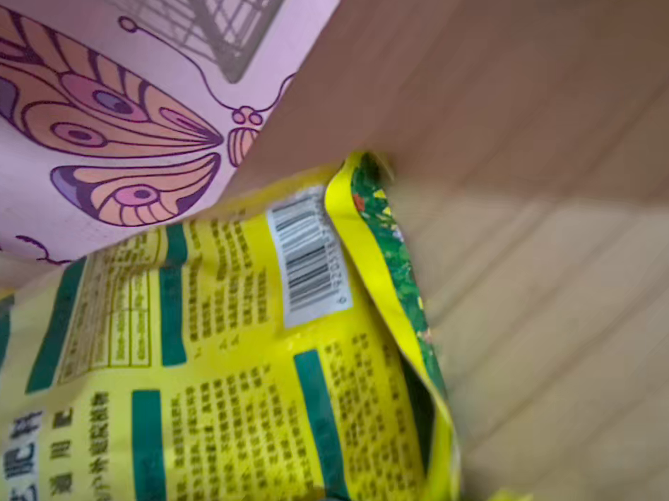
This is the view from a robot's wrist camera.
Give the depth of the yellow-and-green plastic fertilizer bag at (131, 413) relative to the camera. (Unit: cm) 10.9cm
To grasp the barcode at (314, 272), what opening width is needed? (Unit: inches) 0.6in
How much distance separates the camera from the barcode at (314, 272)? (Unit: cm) 11.8cm
